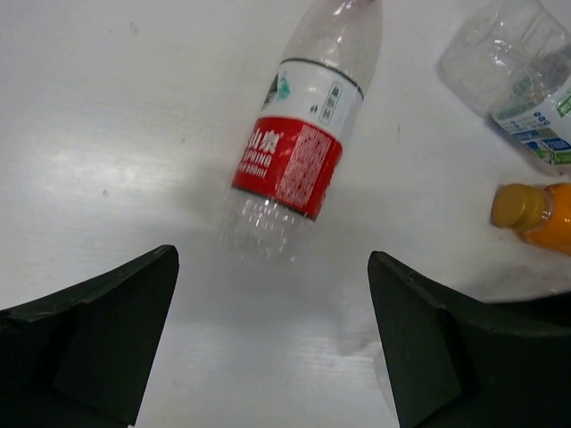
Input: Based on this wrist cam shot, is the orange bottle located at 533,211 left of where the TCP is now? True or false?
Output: False.
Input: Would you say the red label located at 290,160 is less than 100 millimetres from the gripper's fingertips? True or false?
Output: True.
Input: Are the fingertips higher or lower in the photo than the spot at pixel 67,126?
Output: Lower.
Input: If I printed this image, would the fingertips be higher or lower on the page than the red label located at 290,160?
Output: Lower.
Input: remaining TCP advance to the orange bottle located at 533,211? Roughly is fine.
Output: 11 centimetres.
